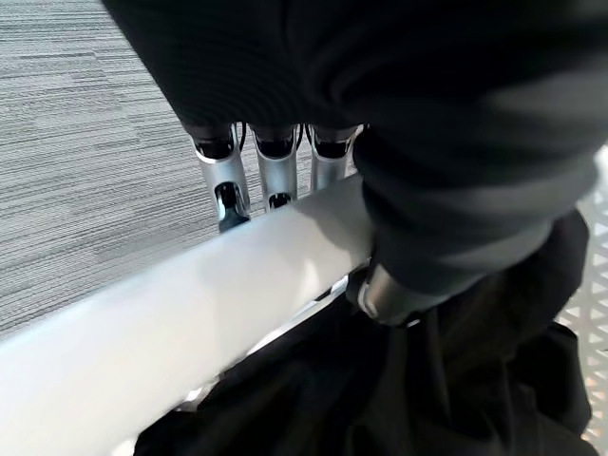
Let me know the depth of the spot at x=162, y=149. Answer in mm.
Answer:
677 mm from the camera.
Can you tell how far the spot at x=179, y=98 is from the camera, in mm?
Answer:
Looks like 79 mm.
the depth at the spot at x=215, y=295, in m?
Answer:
The depth is 0.076 m.
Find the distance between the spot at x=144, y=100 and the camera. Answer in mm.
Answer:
Depth: 705 mm.
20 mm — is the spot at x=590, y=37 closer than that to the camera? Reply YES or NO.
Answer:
NO.
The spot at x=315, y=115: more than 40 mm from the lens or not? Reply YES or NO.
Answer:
YES.
